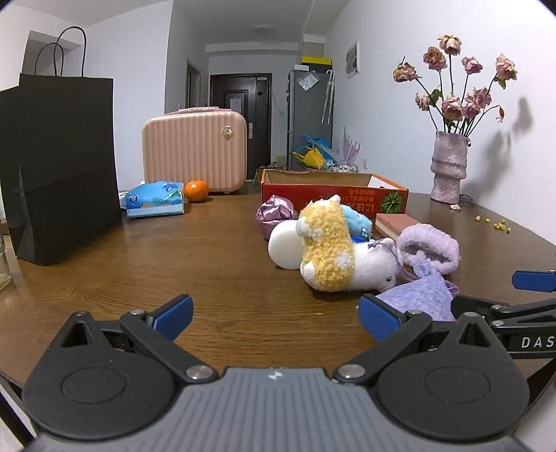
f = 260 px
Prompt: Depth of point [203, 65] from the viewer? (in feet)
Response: Roughly 12.4 feet.

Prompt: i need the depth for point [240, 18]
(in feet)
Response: I'd estimate 9.0 feet.

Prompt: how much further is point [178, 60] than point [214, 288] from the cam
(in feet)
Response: Approximately 7.6 feet.

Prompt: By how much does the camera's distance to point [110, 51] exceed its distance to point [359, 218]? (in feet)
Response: by 5.5 feet

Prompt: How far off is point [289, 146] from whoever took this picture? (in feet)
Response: Looks like 10.4 feet.

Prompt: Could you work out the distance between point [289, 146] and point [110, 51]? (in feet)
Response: Roughly 8.8 feet.

